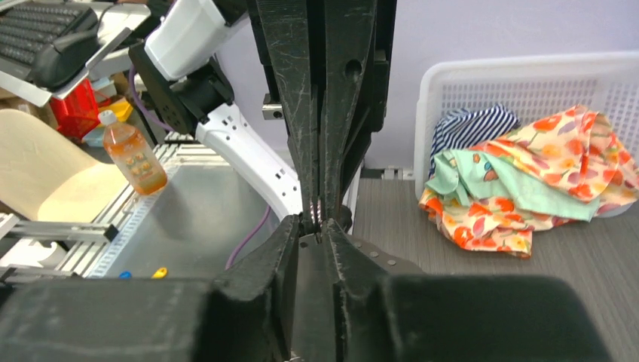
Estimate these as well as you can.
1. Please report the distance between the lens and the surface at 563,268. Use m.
That's 0.500 m.
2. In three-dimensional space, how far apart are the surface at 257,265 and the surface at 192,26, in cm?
It comes to 31.1 cm.
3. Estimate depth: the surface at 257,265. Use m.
Around 0.089 m.
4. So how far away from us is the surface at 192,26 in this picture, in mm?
Approximately 320 mm.
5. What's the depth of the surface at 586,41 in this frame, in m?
0.521 m.
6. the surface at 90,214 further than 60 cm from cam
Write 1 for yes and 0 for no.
1
